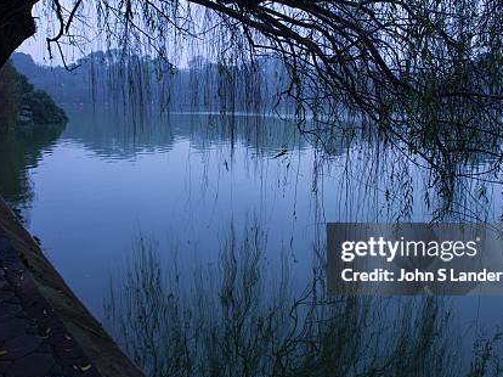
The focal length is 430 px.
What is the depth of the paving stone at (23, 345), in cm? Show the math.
Edges: (0, 353), (42, 339)
True size ≈ 27.8 cm
Size in the image = √((42 − 0)² + (353 − 339)²) = 44 px
Distance from the camera = focal length × true size ÷ size in the image = 430 × 27.8 ÷ 44 = 271.7 cm
